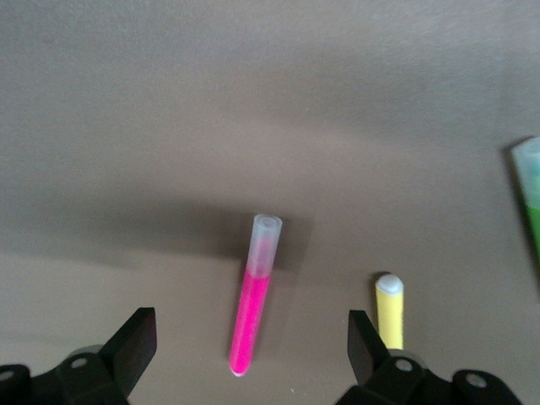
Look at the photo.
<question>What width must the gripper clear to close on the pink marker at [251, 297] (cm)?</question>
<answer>1.6 centimetres.</answer>
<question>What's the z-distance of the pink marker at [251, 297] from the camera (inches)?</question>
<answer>8.1 inches.</answer>
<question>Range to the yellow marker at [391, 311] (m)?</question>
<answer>0.209 metres.</answer>
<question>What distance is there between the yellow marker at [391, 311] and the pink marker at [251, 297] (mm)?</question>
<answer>90 millimetres.</answer>
